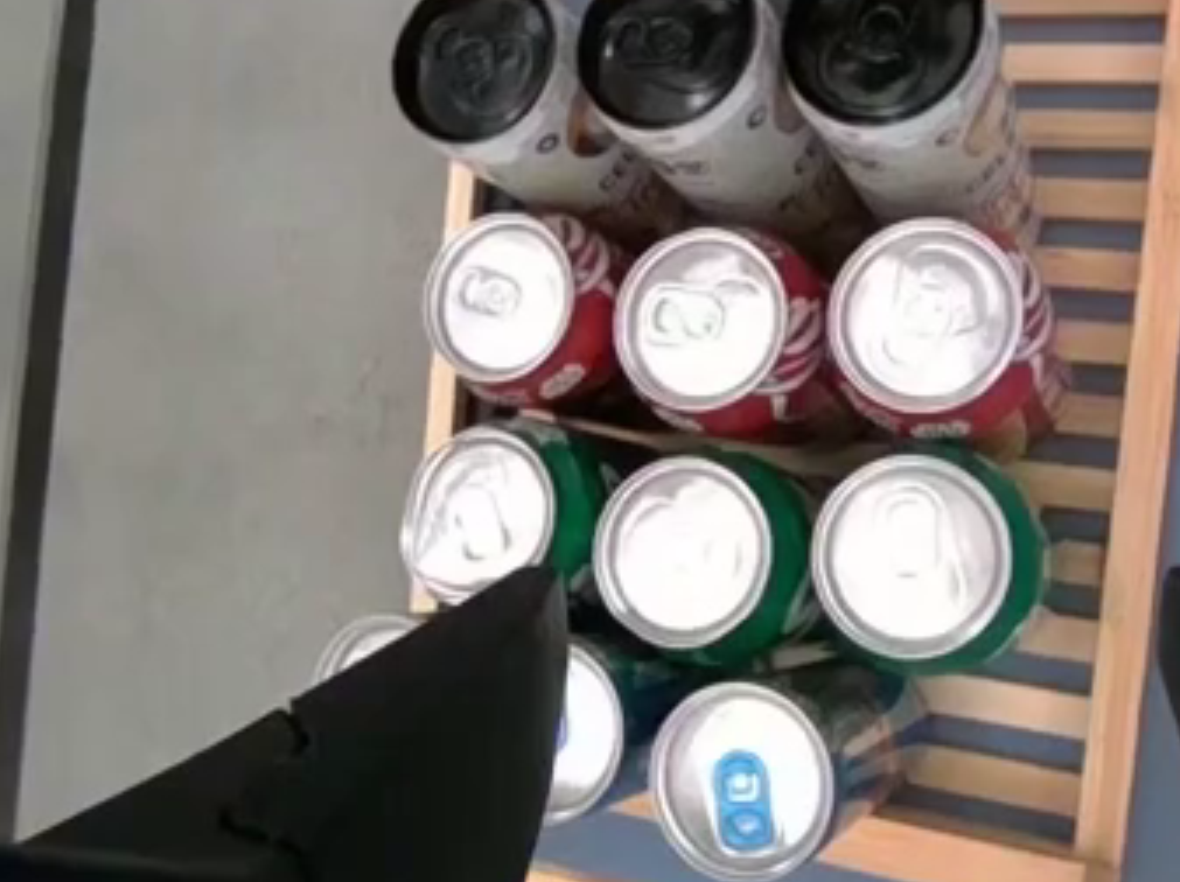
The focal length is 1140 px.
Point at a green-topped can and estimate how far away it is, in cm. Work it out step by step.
Pixel: (698, 551)
Edges: (593, 558), (807, 558)
Size in the image = 807 - 593 = 214 px
Physical size ≈ 6.1 cm
Depth = focal length * physical size / size in the image = 1140 * 6.1 / 214 = 32.5 cm
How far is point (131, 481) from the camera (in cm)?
146.0
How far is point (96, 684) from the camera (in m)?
1.433
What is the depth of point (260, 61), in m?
1.487
